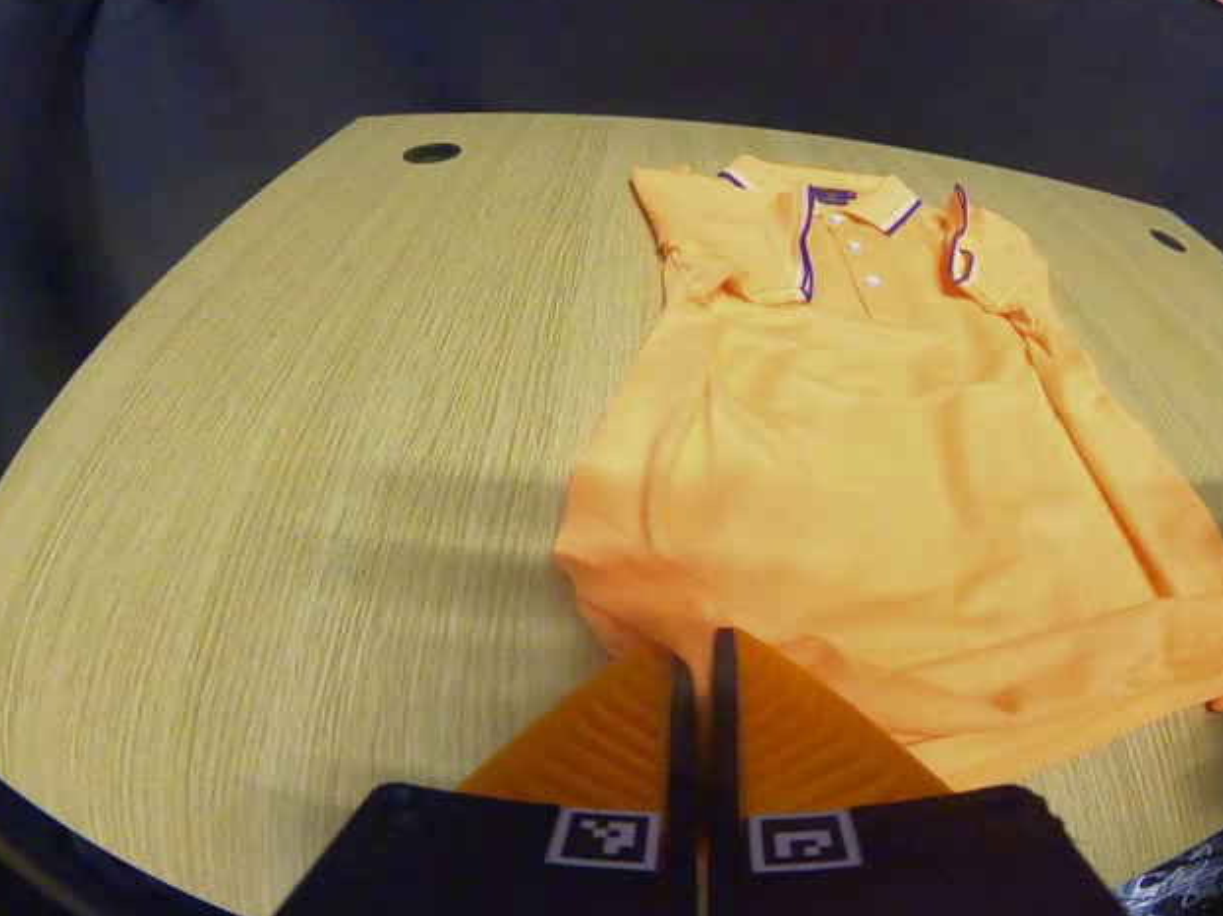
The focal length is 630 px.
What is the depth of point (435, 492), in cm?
23.4
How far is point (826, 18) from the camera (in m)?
0.529
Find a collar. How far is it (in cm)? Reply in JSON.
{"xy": [872, 195], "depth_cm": 48.8}
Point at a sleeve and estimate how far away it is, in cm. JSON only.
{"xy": [732, 230], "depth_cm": 41.2}
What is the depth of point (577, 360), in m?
0.304
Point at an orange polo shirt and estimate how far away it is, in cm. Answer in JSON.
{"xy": [872, 486], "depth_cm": 26.0}
